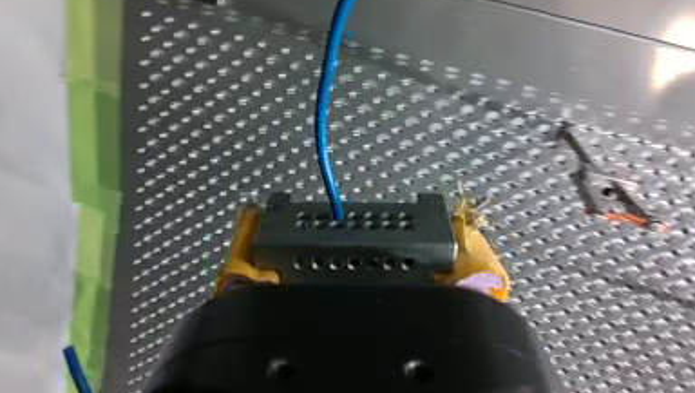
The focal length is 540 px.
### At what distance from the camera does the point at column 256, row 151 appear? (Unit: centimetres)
The camera is separated from the point at column 256, row 151 by 48 centimetres.

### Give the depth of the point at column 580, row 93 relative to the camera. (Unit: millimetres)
The distance between the lens and the point at column 580, row 93 is 405 millimetres.

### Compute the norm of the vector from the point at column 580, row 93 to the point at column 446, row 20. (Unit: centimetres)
Measured point to point, the point at column 580, row 93 and the point at column 446, row 20 are 11 centimetres apart.

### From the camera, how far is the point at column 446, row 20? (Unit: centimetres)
The distance between the lens and the point at column 446, row 20 is 40 centimetres.

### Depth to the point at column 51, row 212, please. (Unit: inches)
The range from the camera to the point at column 51, row 212 is 22 inches.

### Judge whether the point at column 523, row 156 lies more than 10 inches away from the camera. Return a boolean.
True

